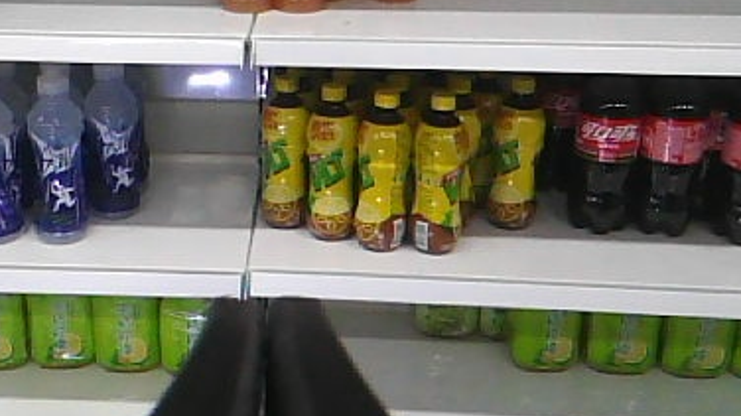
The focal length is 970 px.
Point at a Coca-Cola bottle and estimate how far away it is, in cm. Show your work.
Location: (611, 109)
Opposite edges: (573, 149), (635, 158)
Apparent size = √((635 - 573)² + (158 - 149)²) = 63 px
True size ≈ 7.7 cm
Distance = focal length · true size / apparent size = 970 · 7.7 / 63 = 118.6 cm
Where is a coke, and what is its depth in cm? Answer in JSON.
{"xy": [676, 127], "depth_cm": 122.2}
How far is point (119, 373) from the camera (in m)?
1.427
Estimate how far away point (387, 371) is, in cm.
141.7
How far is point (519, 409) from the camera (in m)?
1.341
